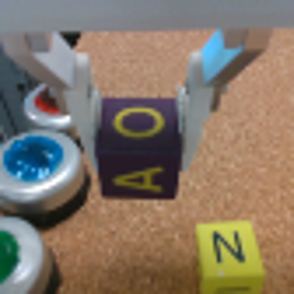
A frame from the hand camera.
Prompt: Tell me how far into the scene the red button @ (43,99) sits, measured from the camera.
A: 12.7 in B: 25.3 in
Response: A

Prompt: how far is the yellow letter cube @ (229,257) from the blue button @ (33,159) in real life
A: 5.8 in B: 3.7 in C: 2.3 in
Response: A

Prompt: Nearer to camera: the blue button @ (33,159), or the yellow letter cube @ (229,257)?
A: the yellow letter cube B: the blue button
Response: A

